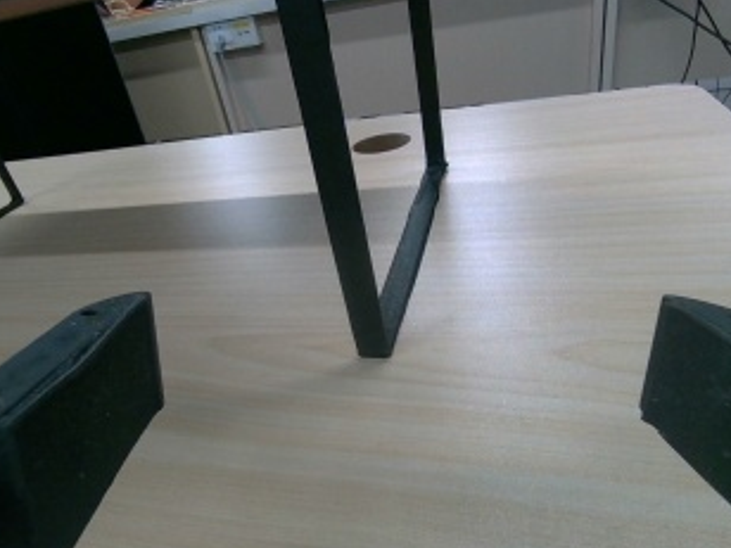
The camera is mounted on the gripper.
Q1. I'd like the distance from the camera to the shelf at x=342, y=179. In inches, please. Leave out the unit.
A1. 7.8

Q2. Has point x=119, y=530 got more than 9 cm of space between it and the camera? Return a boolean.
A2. True

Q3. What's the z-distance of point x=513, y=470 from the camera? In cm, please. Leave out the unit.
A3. 17.7

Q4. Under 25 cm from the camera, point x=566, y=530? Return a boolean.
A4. True

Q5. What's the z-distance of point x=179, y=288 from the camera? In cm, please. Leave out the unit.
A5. 32.2

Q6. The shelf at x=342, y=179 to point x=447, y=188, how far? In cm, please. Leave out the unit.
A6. 20.8

